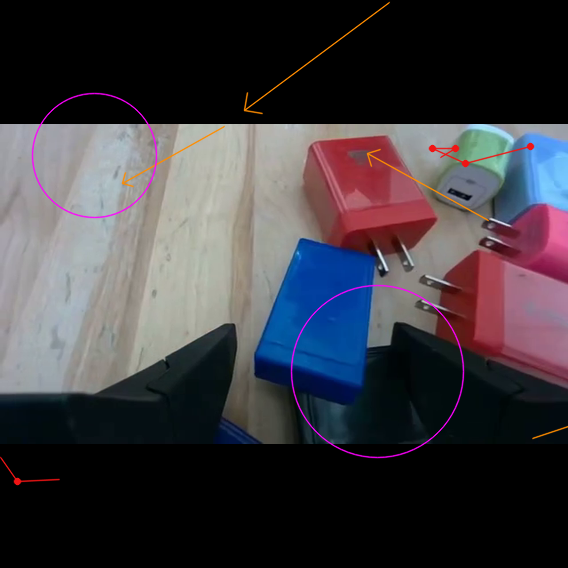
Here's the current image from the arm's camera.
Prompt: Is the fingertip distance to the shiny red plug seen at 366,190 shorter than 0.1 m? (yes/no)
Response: yes

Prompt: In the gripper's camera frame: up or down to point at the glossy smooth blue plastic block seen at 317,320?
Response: up

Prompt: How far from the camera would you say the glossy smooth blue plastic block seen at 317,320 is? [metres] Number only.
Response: 0.10

